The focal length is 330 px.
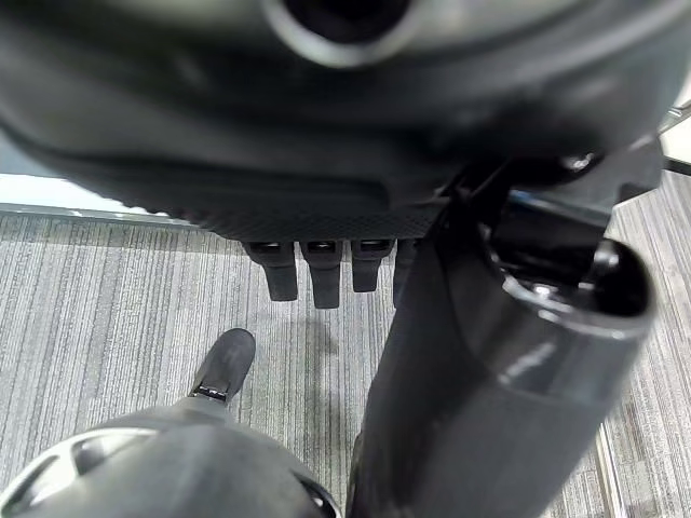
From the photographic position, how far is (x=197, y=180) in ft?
0.208

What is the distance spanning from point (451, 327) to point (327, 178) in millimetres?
36

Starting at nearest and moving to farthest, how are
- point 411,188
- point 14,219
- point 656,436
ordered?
point 411,188, point 14,219, point 656,436

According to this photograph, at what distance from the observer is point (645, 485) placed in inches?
25.83

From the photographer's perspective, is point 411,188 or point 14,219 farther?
point 14,219

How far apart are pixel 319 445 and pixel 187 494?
0.522 metres

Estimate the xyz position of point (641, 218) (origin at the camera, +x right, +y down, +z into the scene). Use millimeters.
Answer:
(753, -144, 870)

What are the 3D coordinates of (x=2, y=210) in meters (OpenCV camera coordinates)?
(-0.601, -0.103, 0.539)

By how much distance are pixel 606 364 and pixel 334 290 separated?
13.2cm

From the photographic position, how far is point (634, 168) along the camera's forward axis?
54 millimetres

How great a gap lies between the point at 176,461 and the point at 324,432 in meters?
0.505

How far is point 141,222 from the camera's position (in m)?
0.585

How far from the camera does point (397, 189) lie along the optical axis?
66 millimetres

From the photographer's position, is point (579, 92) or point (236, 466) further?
point (236, 466)

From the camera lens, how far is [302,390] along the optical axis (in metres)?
0.595

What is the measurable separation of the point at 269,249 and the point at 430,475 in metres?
0.088

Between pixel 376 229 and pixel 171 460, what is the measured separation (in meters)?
0.131

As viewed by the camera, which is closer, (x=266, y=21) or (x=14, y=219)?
(x=266, y=21)

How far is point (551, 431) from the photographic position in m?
0.050

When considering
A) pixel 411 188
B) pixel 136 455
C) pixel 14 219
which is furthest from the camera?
pixel 14 219

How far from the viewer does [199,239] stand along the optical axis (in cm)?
60.4

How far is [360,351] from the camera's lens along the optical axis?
2.082 feet

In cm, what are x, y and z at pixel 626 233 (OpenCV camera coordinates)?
(68.8, -10.0, 84.0)
